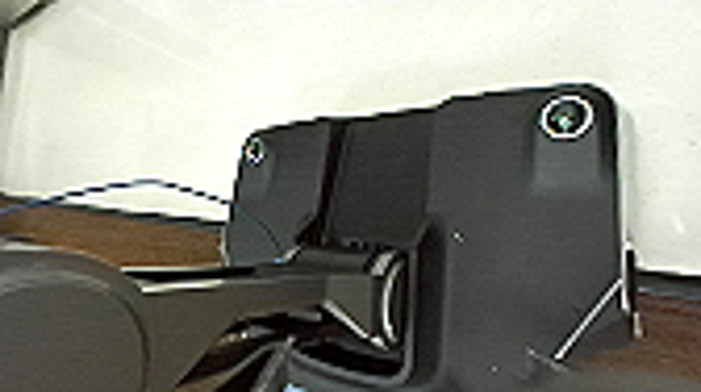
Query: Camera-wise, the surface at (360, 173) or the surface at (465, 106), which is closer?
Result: surface at (465, 106)
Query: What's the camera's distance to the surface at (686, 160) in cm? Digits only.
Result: 61.4
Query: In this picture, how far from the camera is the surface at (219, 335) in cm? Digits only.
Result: 26.3
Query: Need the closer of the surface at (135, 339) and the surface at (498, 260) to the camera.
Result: surface at (135, 339)
